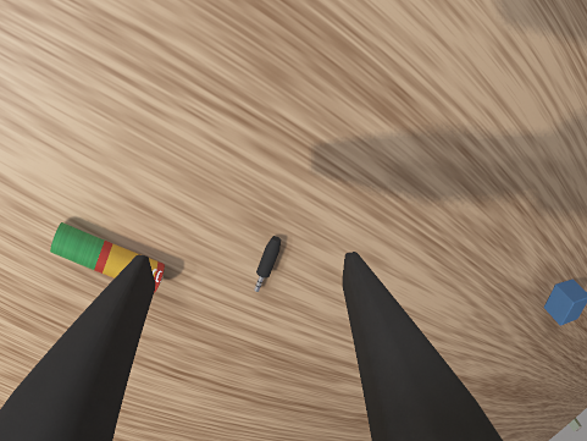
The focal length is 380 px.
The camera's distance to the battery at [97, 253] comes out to 186 mm.
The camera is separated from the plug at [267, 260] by 221 mm.
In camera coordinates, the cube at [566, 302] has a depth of 310 mm.
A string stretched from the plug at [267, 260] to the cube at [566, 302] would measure 309 mm.
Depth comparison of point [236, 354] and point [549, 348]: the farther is point [549, 348].
